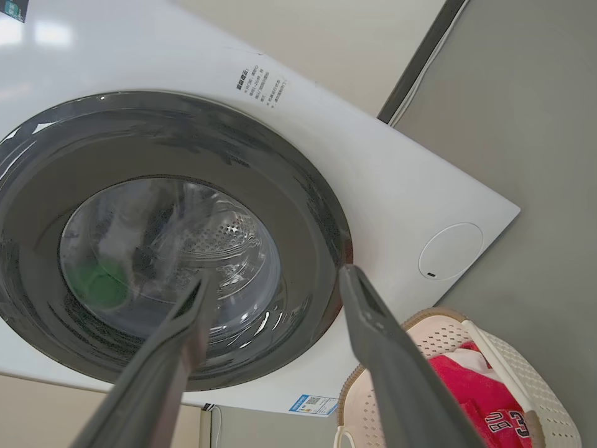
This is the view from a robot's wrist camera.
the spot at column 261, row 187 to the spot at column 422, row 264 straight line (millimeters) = 300
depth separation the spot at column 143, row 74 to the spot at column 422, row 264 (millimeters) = 193
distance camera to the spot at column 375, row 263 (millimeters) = 483
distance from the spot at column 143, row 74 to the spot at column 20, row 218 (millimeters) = 221
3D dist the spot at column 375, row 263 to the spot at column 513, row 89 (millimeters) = 445
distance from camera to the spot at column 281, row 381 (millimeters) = 569
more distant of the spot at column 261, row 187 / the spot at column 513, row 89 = spot at column 513, row 89
